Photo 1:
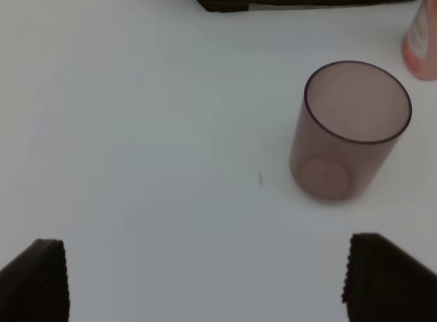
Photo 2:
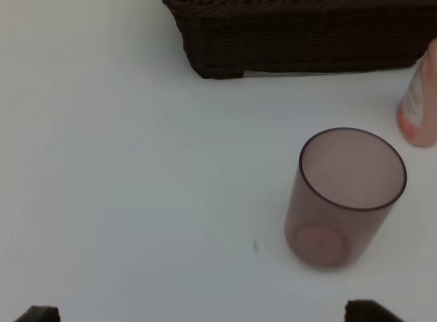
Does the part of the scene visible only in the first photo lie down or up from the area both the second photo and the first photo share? down
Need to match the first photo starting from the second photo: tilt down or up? down
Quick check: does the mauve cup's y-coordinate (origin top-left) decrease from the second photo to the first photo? yes
